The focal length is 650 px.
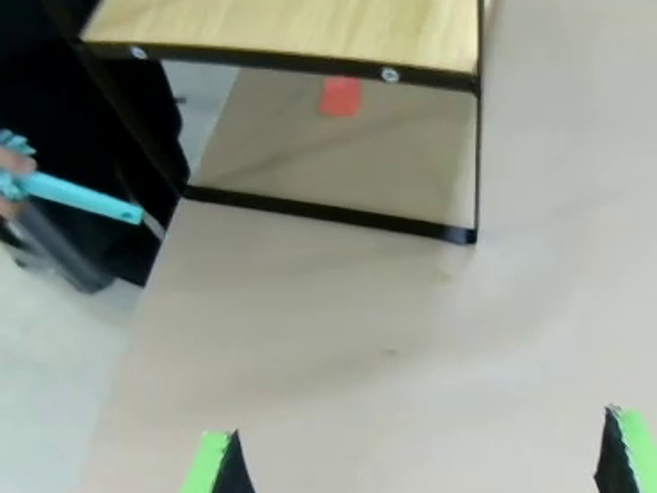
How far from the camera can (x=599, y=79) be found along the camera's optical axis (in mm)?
436

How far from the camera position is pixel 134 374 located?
1.301 feet

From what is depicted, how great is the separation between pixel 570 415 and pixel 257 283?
0.681 ft

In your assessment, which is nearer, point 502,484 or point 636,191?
point 502,484

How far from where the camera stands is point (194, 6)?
301 millimetres

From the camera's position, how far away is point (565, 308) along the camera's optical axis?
14.57 inches

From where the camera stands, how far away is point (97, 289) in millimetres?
1426

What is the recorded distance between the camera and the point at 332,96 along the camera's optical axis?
0.465m

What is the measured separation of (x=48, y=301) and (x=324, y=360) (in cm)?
125.6

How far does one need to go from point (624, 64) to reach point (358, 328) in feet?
0.919

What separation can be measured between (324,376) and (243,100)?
0.222m

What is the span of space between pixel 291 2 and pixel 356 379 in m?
0.213

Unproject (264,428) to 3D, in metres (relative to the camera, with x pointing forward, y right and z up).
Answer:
(0.369, -0.038, -0.106)

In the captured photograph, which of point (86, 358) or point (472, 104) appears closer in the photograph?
point (472, 104)

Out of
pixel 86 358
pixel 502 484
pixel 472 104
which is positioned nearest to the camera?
pixel 502 484

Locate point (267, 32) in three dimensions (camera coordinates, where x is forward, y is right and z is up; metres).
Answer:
(0.283, -0.028, 0.097)

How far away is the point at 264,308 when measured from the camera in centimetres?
40.2

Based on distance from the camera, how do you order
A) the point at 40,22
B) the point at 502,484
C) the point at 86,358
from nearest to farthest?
1. the point at 502,484
2. the point at 40,22
3. the point at 86,358

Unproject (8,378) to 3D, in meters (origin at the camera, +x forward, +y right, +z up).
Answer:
(1.379, -0.759, -0.307)

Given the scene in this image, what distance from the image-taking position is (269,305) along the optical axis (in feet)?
1.319

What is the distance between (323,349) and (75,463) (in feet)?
3.653

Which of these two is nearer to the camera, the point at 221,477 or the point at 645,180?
the point at 221,477

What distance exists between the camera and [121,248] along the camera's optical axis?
107.3 centimetres
